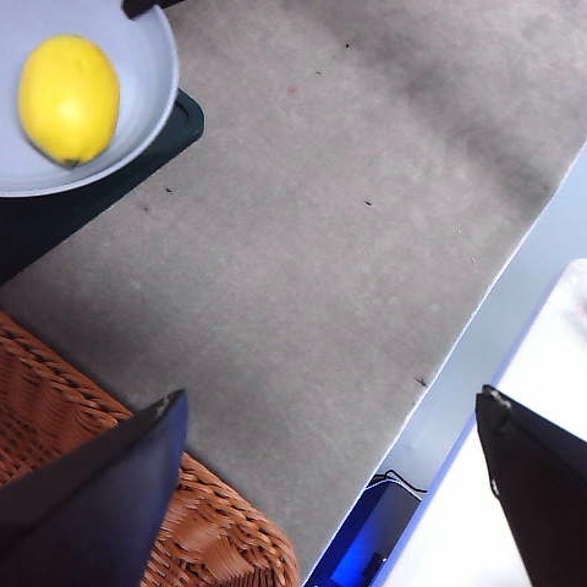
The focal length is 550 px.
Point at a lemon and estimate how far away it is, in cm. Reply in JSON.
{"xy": [69, 81], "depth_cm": 37.9}
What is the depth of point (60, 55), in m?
0.383
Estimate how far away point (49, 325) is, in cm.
37.7
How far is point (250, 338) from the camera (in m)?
0.407
